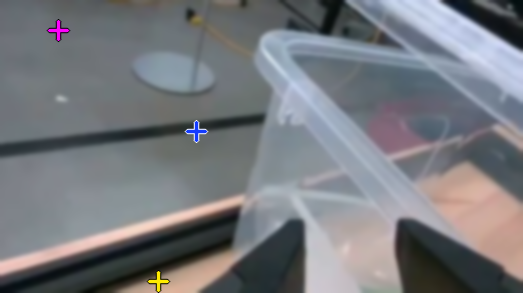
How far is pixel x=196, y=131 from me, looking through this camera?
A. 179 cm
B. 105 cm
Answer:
A.
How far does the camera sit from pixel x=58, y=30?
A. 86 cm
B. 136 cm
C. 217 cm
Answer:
C.
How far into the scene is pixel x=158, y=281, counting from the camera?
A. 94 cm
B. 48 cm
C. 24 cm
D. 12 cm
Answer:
C.
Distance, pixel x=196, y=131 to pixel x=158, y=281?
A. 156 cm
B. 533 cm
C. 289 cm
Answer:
A.
